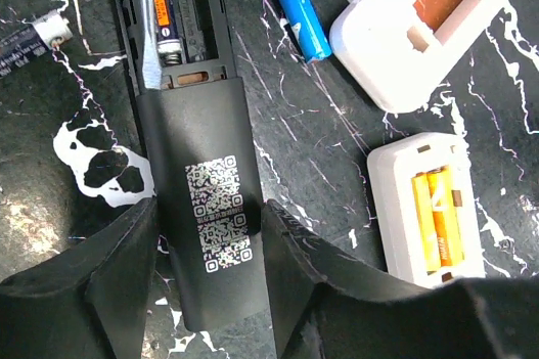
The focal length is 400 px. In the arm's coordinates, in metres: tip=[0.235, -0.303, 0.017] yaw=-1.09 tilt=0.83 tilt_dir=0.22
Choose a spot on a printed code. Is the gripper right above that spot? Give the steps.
Printed code: pixel (217, 199)
Going straight down, the gripper lands at: (208, 208)
Gap right in the image ≈ 0.001 m
Gap up in the image ≈ 0.005 m
Image right, in the arm's axes = (cos(yaw), sin(yaw)) = (cos(-1.09), sin(-1.09)) = (0.462, -0.887)
Image up, in the arm's axes = (-sin(yaw), cos(yaw)) = (0.887, 0.462)
Move = gap right × image right + gap up × image up = 0.001 × (0.462, -0.887) + 0.005 × (0.887, 0.462) = (0.005, 0.001) m
Goal = tip + move = (0.235, -0.303) + (0.005, 0.001) = (0.240, -0.302) m
Length of the move = √(0.005² + 0.001²) = 0.005 m
Lined up (within 0.02 m)? 0.005 < 0.02, so yes
